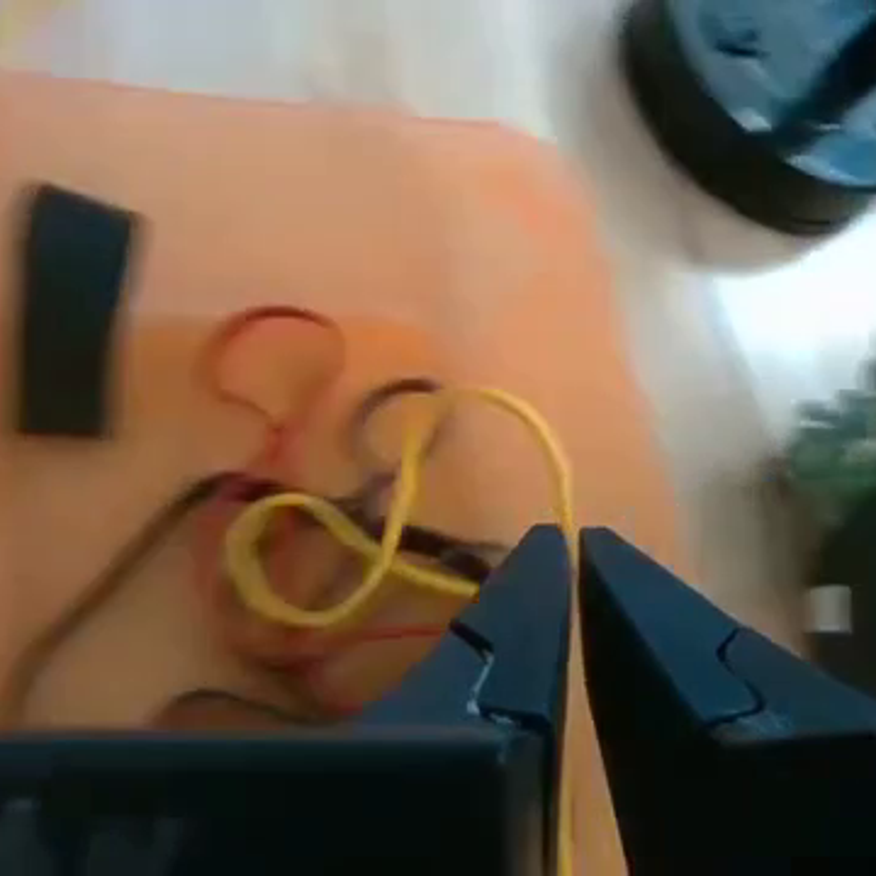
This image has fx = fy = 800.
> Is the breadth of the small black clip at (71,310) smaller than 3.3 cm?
Yes.
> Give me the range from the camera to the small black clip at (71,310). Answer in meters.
0.146 m.
